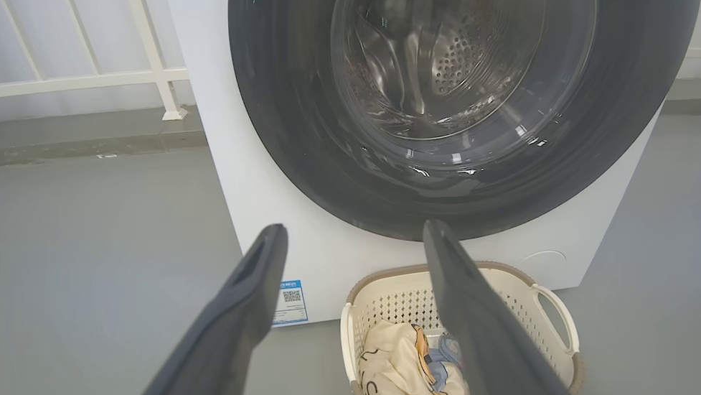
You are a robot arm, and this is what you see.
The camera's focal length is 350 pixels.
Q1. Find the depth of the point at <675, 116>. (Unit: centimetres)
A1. 124.6 centimetres from the camera.

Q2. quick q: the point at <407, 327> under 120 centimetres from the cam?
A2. Yes

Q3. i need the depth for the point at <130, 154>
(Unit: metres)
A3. Roughly 1.120 metres.

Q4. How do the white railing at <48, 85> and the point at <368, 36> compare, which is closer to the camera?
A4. The point at <368, 36> is closer to the camera.

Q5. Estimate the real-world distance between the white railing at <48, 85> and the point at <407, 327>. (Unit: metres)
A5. 1.156 metres

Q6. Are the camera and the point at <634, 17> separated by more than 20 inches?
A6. No

